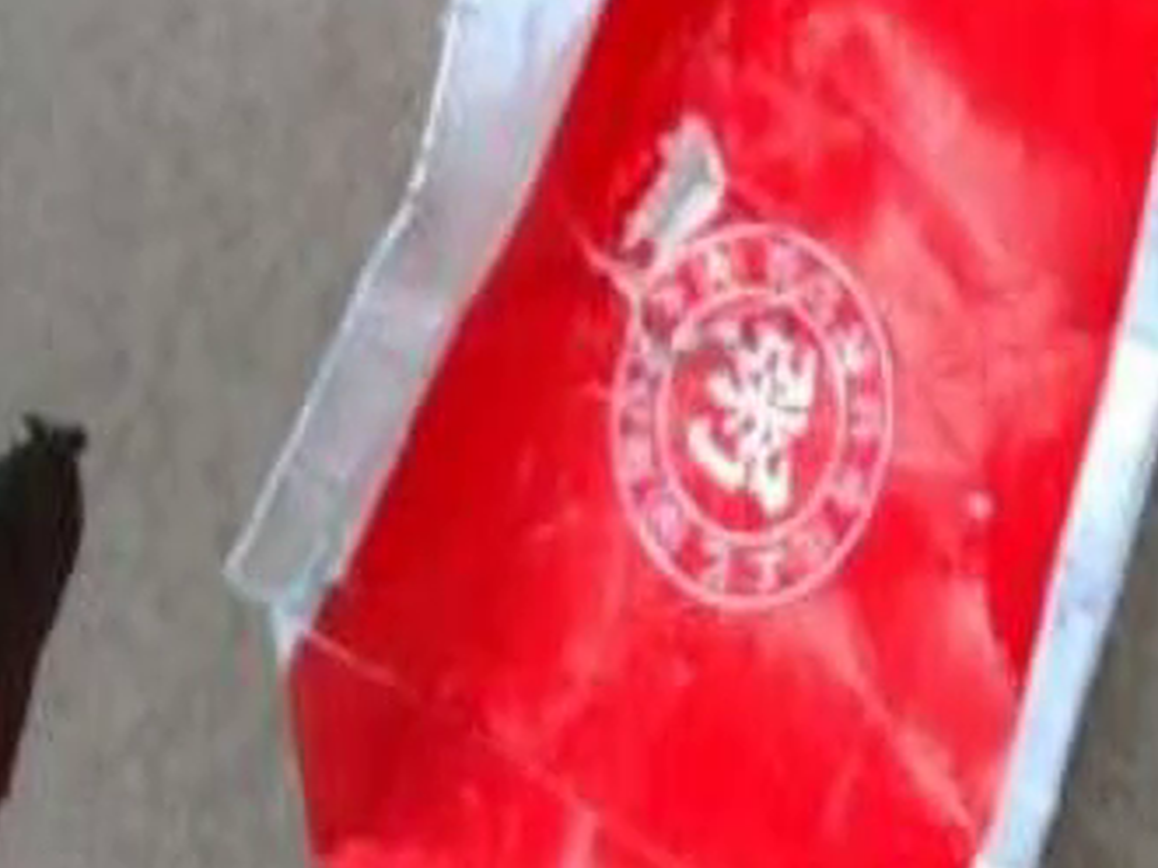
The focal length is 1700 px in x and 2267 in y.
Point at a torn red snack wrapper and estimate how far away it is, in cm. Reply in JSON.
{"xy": [694, 530], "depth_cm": 21.3}
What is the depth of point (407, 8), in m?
0.287
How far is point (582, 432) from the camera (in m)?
0.218
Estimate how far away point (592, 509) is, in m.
0.217
